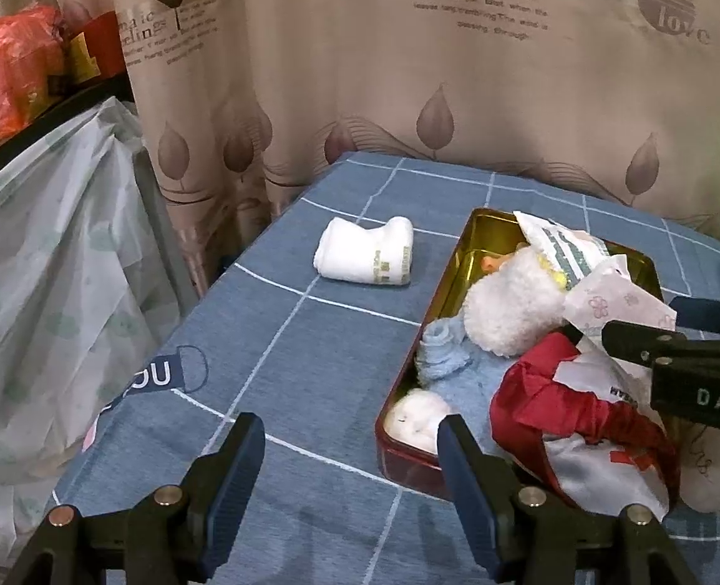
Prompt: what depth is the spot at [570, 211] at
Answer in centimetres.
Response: 40.3

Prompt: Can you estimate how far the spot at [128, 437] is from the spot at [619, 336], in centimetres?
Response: 30.6

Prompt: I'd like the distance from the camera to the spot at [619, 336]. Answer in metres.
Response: 0.154

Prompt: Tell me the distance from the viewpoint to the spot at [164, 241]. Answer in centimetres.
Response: 65.8

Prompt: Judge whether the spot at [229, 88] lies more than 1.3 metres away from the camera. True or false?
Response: false

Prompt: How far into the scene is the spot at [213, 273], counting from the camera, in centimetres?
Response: 68.5

